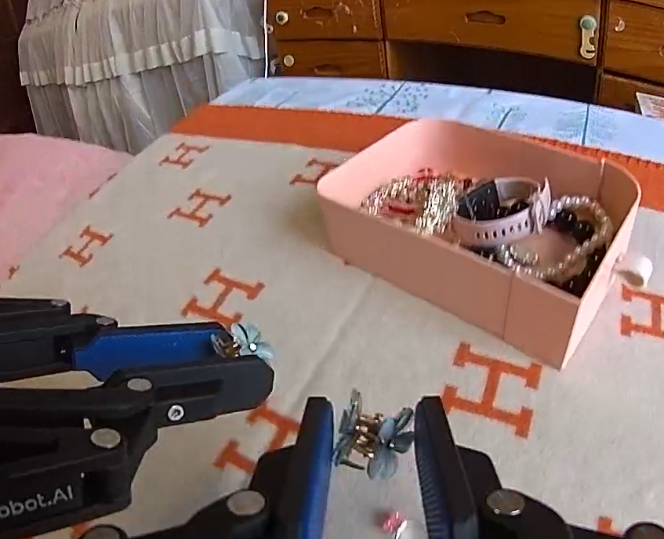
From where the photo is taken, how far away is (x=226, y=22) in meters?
1.187

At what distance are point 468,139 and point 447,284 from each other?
0.460 ft

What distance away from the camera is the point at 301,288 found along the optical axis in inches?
11.68

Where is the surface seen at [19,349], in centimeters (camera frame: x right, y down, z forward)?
(-10.7, 2.6, 13.6)

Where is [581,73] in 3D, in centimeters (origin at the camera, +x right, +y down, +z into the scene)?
(53.3, -43.6, 88.1)

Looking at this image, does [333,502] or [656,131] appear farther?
[656,131]

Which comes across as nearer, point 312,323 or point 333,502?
point 333,502

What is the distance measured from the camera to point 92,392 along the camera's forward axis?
0.110 m

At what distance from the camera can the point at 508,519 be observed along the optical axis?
67mm

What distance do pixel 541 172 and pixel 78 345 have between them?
0.293 m

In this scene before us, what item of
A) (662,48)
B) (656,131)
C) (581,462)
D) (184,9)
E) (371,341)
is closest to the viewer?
(581,462)

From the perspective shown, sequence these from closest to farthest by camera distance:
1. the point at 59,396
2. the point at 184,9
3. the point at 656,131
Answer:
the point at 59,396 → the point at 656,131 → the point at 184,9

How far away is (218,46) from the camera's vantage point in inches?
47.30

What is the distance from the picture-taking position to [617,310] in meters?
0.238

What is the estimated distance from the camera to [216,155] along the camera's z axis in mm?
461

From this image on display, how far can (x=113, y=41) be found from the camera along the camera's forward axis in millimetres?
1385

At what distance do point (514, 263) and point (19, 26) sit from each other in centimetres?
343.8

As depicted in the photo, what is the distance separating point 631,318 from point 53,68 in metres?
2.215

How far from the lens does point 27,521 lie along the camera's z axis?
0.072 metres

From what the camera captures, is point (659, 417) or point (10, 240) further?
point (10, 240)

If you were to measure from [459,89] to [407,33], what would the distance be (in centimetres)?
61.2

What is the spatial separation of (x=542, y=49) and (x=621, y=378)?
2.850ft

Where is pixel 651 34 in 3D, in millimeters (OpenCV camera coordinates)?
(596, -462, 686)
